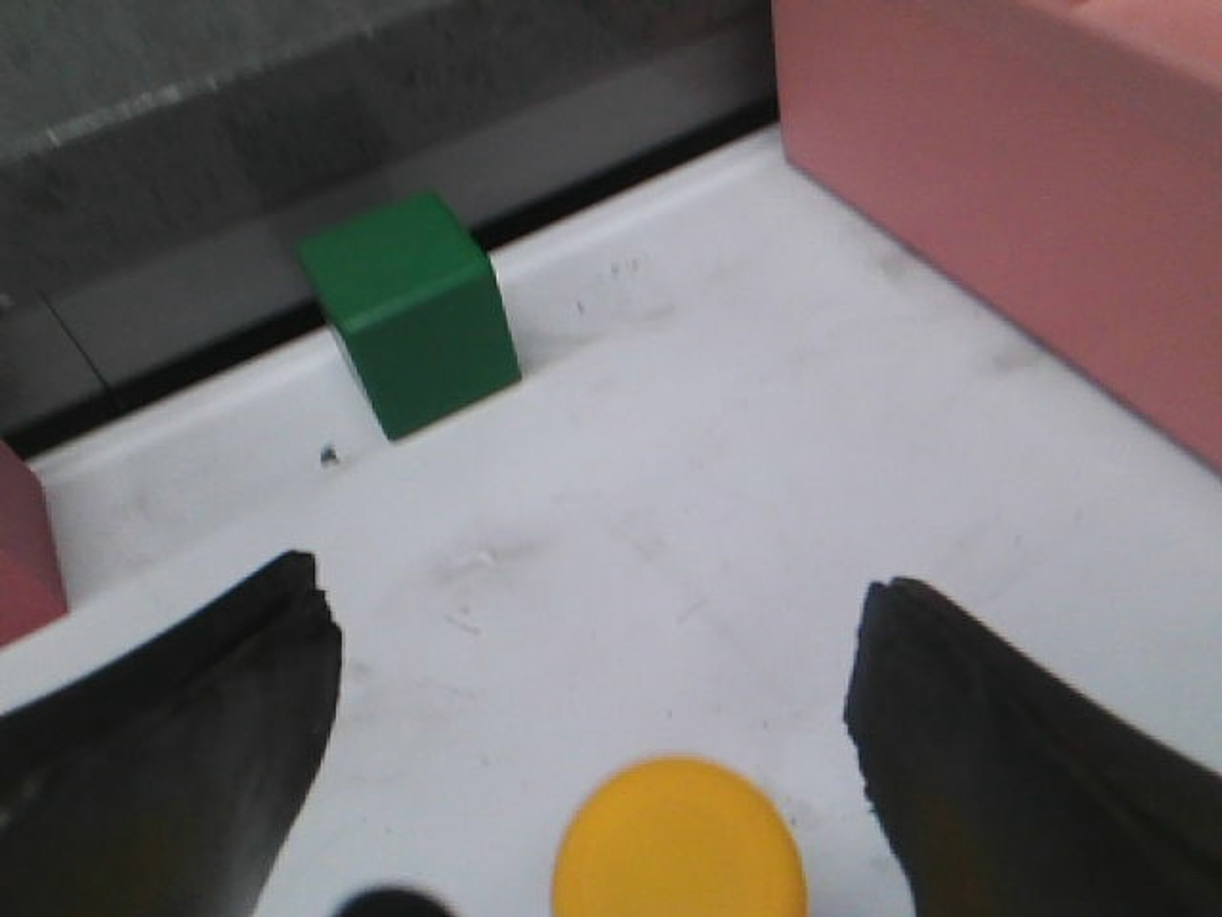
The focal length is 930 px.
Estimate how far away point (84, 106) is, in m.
0.271
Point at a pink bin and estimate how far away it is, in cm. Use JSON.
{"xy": [1033, 142], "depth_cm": 25.6}
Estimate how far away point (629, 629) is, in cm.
24.9
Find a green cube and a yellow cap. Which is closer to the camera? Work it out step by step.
Green cube: pixel (405, 281), depth ≈ 27.8 cm
Yellow cap: pixel (676, 839), depth ≈ 14.0 cm
Comparison: 14.0 < 27.8
Closer to the camera: yellow cap
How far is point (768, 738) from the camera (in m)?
0.226
